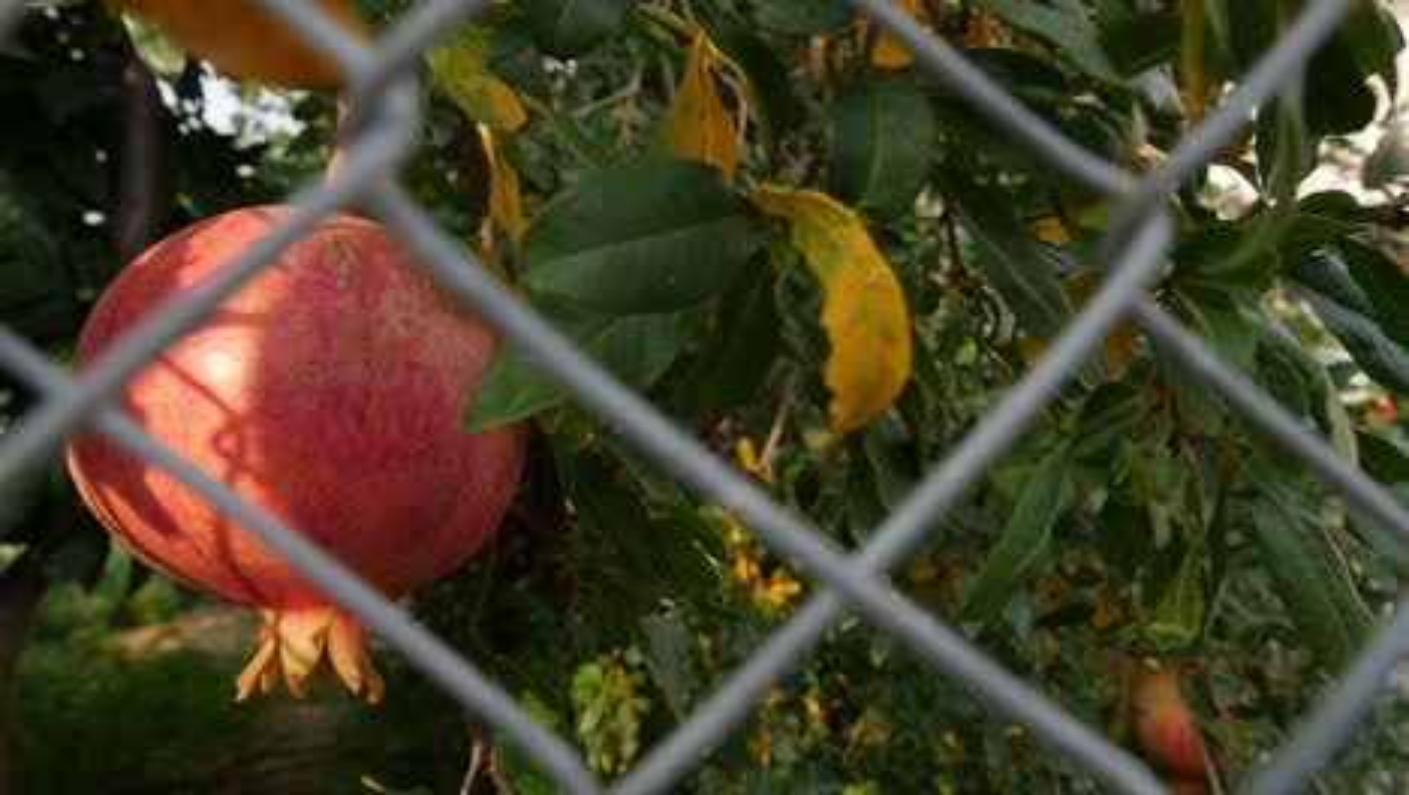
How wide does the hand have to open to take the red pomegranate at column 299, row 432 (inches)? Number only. 3
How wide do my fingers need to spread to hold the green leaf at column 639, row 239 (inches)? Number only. 1
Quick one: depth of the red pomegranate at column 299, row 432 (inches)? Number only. 19
